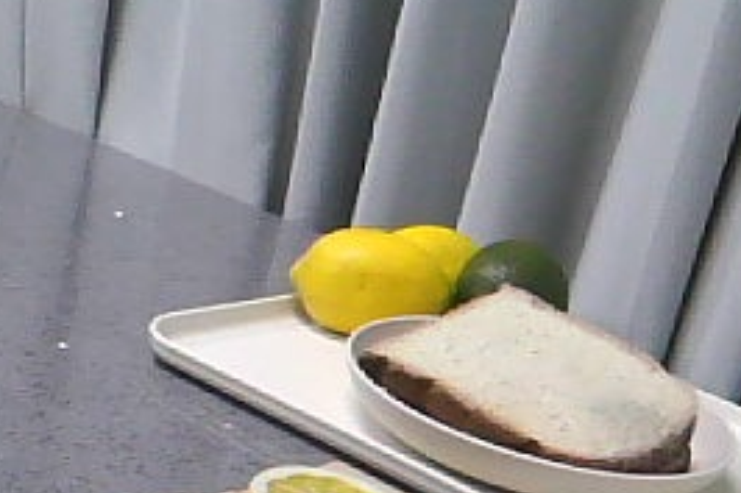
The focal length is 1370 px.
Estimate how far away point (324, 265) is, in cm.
76.3
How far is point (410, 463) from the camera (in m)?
0.59
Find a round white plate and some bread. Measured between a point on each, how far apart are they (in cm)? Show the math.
Round white plate: at (513, 472), depth: about 58.8 cm
Bread: at (527, 377), depth: about 63.7 cm
Offset in the image plane: about 3.8 cm
Depth offset = 63.7 - 58.8 = 4.9 cm
Distance = sqrt(offset in the image plane^2 + depth offset^2) = sqrt(3.8^2 + 4.9^2) = 6.2 cm
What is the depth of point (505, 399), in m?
0.62
